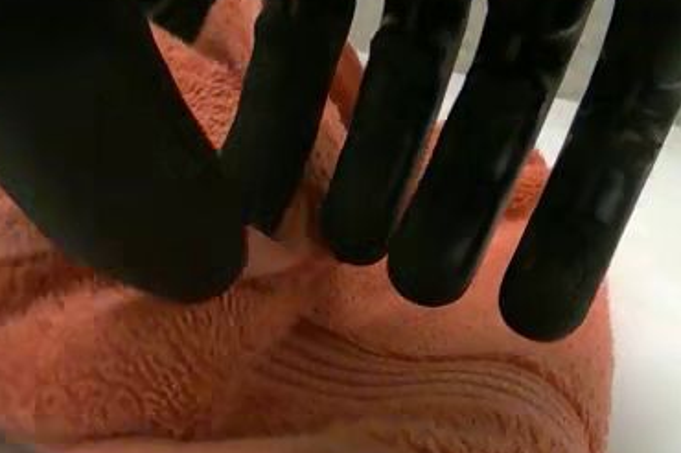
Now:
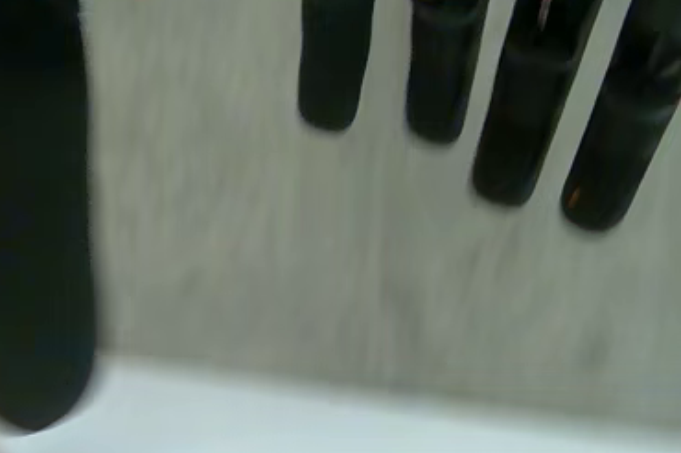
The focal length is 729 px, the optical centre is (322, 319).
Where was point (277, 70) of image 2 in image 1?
out of view
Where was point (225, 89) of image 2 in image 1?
out of view
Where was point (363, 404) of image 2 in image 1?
out of view
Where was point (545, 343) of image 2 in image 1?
out of view
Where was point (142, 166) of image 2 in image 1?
out of view
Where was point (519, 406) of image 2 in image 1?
out of view
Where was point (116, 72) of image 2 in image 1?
out of view
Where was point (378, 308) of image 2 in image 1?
out of view
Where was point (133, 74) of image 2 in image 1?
out of view
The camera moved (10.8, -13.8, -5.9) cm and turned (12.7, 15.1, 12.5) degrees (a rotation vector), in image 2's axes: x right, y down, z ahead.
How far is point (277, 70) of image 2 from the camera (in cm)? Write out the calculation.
In image 1: out of view, so can't triangulate
Estimated depth ≈ 70.3 cm
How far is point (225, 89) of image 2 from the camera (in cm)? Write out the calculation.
In image 1: out of view, so can't triangulate
Estimated depth ≈ 72.9 cm
